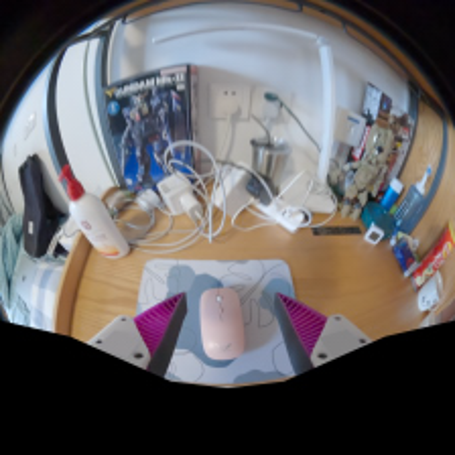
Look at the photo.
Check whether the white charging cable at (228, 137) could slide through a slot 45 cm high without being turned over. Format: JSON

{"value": true}

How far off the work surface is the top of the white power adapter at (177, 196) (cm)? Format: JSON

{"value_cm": 6.1}

